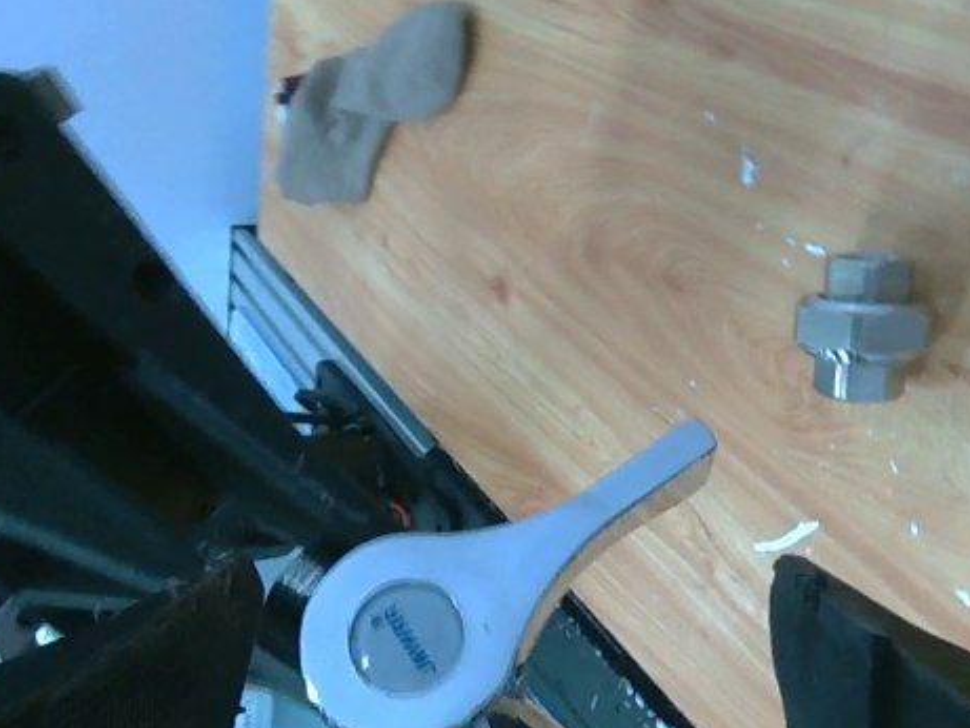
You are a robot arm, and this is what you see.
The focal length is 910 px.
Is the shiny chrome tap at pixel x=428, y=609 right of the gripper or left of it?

left

